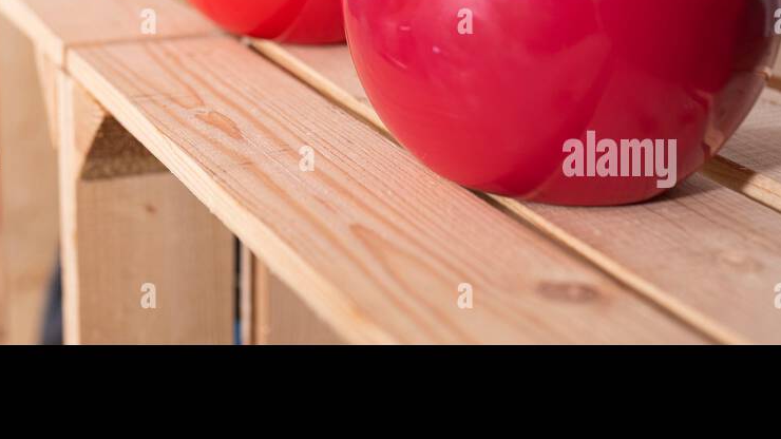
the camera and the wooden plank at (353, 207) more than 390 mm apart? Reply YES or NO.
YES.
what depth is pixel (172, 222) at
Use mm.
About 1006 mm.
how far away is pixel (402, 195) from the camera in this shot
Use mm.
About 740 mm.
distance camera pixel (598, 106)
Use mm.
About 690 mm.
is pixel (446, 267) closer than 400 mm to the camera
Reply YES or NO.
NO.
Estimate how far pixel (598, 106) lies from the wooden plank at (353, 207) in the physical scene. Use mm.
About 104 mm.
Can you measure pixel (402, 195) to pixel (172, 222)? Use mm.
About 291 mm.
